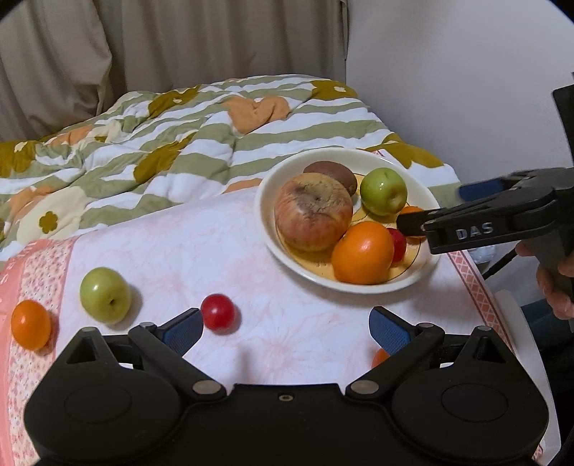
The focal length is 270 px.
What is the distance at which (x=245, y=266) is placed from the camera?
262 millimetres

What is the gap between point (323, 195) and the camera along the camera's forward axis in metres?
0.225

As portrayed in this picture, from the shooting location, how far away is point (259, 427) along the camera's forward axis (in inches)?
1.92

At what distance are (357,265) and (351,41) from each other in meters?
1.250

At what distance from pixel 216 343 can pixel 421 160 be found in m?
0.519

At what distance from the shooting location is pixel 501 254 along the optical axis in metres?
0.587

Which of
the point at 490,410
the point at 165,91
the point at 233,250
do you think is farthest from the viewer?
the point at 165,91

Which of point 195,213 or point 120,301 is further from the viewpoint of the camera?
point 195,213

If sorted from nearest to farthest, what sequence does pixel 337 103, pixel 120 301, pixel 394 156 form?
pixel 120 301 < pixel 394 156 < pixel 337 103

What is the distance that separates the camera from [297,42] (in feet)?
3.475

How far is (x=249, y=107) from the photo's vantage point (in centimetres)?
77.0

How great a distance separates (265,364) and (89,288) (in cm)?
17.2

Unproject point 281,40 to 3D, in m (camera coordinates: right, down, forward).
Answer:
(-0.025, -1.048, 1.036)

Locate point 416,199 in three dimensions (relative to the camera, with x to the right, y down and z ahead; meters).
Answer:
(0.154, -0.060, 0.288)

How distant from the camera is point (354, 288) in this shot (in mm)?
208

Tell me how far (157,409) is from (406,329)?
0.098m

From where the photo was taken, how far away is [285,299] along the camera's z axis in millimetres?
242

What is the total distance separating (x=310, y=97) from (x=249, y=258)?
2.754 ft

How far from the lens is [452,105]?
1.986 ft

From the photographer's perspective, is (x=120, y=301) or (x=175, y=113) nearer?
(x=120, y=301)

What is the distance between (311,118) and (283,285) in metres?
0.694

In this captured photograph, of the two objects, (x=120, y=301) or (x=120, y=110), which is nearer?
(x=120, y=301)

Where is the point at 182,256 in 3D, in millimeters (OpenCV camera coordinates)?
(-110, 6, 269)
